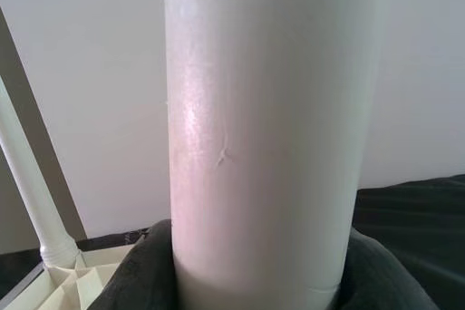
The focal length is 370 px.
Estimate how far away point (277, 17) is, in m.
0.05
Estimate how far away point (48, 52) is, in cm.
54.5
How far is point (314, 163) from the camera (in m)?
0.06
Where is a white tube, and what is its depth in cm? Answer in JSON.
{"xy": [270, 65], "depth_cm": 5.5}
